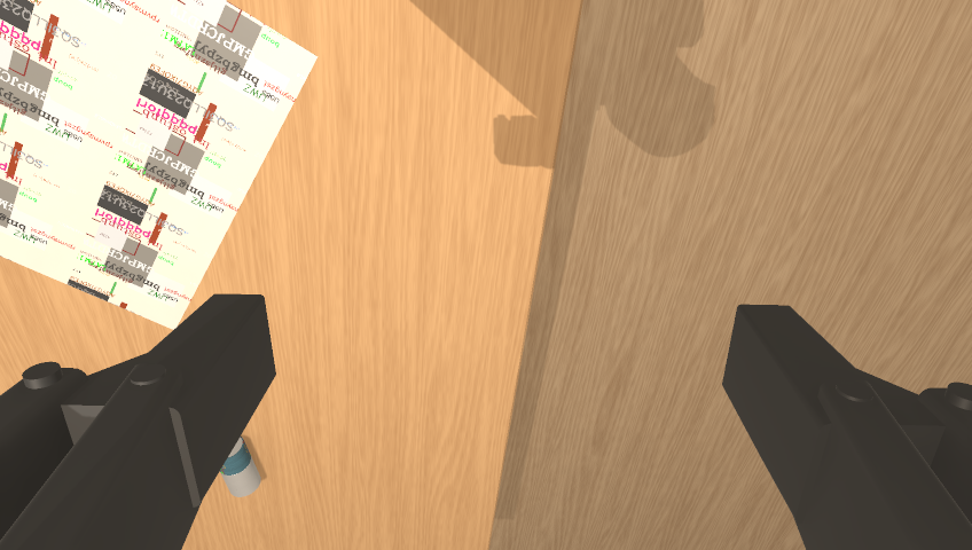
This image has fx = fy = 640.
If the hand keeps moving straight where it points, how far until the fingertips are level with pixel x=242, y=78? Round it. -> 36 cm
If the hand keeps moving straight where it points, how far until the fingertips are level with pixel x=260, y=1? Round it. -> 35 cm
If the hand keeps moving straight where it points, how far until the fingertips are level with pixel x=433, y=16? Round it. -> 36 cm
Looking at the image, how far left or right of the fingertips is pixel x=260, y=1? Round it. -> left 16 cm
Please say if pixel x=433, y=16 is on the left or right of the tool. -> left
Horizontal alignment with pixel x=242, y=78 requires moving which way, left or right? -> left
